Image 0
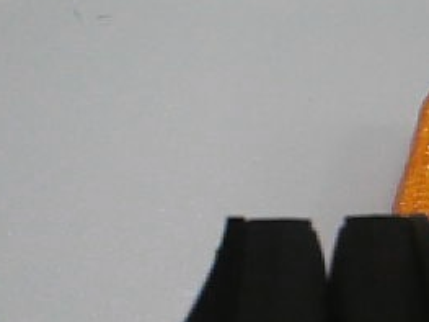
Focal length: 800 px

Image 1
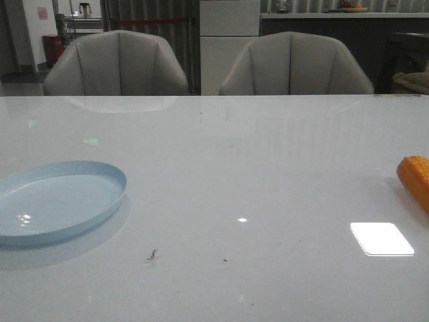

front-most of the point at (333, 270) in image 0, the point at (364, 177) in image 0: The point at (333, 270) in image 0
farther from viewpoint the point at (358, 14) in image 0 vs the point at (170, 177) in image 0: The point at (358, 14) in image 0
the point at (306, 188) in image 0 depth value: 38.9 cm
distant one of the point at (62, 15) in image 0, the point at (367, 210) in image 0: The point at (62, 15) in image 0
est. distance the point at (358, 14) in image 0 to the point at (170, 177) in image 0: 19.2 cm
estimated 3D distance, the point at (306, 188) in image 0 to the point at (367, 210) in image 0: 3.3 cm
